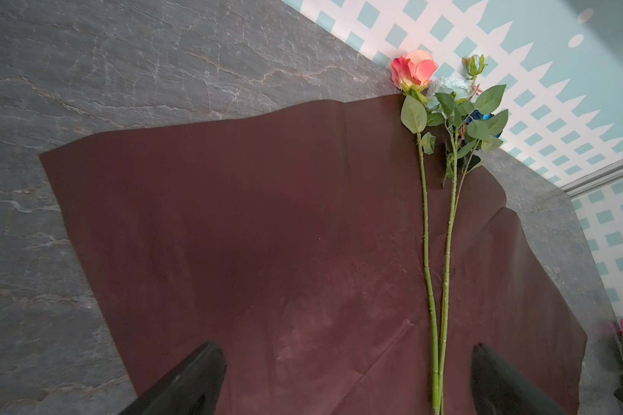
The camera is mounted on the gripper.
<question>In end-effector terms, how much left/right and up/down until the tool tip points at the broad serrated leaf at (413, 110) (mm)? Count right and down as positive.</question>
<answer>116, -40</answer>
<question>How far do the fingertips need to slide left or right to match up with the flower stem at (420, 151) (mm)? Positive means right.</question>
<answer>126</answer>
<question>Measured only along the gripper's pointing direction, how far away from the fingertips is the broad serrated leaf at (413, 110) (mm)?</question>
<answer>381</answer>
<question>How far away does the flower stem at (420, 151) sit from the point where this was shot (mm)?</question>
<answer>411</answer>
